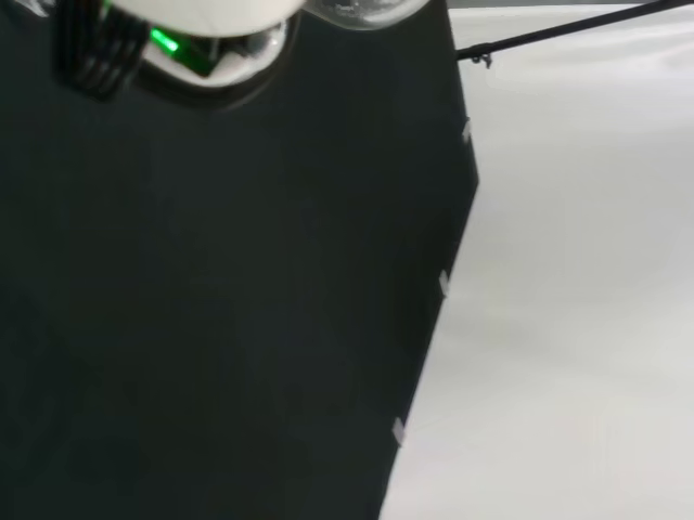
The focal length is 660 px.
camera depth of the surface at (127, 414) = 41.6 cm
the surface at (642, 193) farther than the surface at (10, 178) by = 64.8 cm
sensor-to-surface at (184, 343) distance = 46.2 cm
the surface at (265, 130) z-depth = 54.4 cm
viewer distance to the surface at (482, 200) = 109.4 cm
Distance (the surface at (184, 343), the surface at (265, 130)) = 19.0 cm
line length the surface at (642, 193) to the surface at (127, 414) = 82.8 cm
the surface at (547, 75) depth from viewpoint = 112.7 cm
